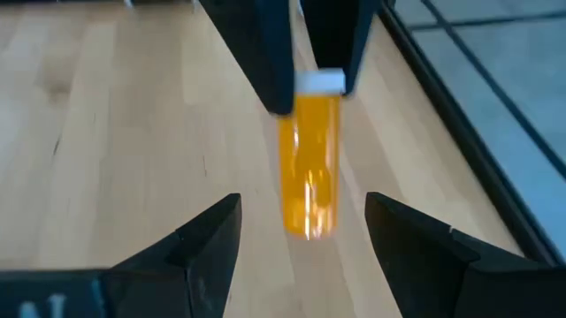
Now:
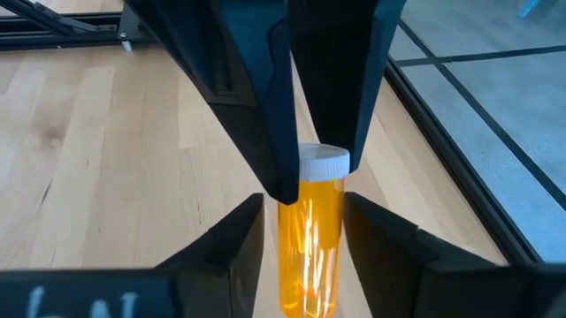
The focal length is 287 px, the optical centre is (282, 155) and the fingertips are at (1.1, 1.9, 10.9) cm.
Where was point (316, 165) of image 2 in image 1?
[311, 81]
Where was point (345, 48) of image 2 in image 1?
out of view
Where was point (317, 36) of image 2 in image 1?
out of view
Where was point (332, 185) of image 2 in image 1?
[327, 103]
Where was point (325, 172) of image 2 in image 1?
[319, 87]
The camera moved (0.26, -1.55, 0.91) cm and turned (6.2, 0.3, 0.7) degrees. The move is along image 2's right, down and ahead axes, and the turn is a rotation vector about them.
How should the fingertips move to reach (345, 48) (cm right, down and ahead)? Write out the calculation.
In image 1: out of view, so can't triangulate
Depth ≈ 9.3 cm
Right of the camera = (x - centre x) × depth / focal length = (345 - 282) × 9.3 / 287 = 2.0 cm
Down from the camera = (y - centre y) × depth / focal length = (48 - 155) × 9.3 / 287 = -3.5 cm
Offset = (right, down, depth) - fingertips = (2.0, -3.5, 9.3) - (1.1, 1.9, 10.9) = (0.9, -5.4, -1.6) cm
Between the fingers? no
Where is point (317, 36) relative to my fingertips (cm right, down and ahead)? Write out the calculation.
In image 1: out of view, so can't triangulate
Depth ≈ 10.0 cm
Right of the camera = (x - centre x) × depth / focal length = (317 - 282) × 10.0 / 287 = 1.2 cm
Down from the camera = (y - centre y) × depth / focal length = (36 - 155) × 10.0 / 287 = -4.1 cm
Offset = (right, down, depth) - fingertips = (1.2, -4.1, 10.0) - (1.1, 1.9, 10.9) = (0.1, -6.0, -0.9) cm
Between the fingers? no
